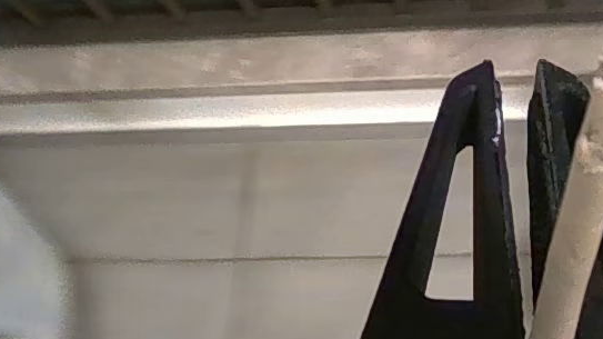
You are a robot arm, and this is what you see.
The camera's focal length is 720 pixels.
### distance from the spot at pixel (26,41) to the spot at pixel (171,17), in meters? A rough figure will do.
0.3

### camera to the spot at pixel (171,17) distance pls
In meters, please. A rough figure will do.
1.3

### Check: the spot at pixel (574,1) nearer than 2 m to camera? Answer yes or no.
Yes

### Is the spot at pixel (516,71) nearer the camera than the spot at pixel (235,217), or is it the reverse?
spot at pixel (516,71)

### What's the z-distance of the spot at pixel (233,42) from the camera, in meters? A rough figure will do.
1.3

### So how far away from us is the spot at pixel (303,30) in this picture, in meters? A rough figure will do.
1.3

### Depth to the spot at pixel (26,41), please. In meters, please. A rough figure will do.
1.4

